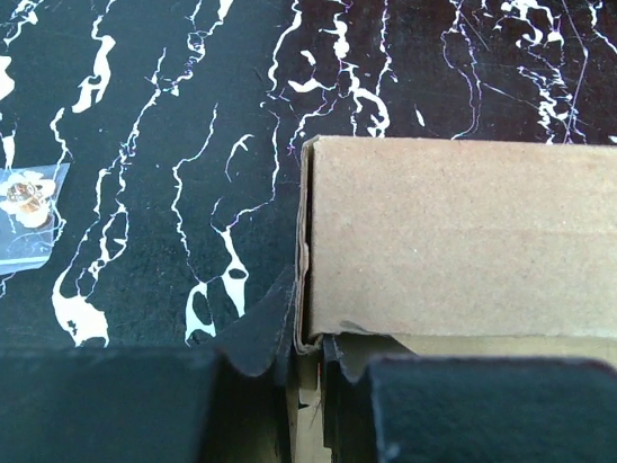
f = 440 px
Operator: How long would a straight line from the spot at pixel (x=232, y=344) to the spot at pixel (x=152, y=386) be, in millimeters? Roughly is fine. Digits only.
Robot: 46
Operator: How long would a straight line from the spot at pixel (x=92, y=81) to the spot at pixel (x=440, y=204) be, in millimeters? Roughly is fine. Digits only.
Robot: 201
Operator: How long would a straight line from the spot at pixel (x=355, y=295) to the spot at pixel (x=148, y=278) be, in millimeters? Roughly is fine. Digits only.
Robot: 121
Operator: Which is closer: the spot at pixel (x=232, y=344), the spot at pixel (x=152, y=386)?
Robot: spot at pixel (x=152, y=386)
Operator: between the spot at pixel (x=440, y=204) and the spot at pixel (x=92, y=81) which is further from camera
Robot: spot at pixel (x=92, y=81)
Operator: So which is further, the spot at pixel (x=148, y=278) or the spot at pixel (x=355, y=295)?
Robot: spot at pixel (x=148, y=278)
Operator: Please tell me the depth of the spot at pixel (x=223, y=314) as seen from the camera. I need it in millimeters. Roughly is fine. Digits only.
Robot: 178
